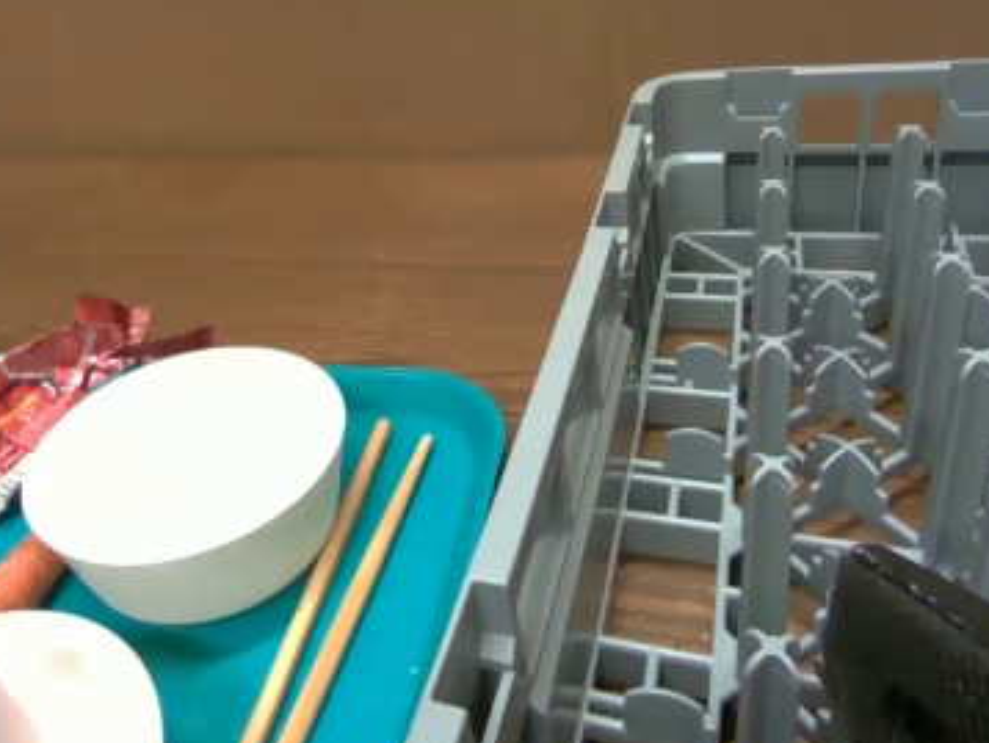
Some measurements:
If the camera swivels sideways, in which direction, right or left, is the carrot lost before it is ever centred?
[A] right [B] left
[A] right
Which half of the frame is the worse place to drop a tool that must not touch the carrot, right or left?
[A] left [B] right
[A] left
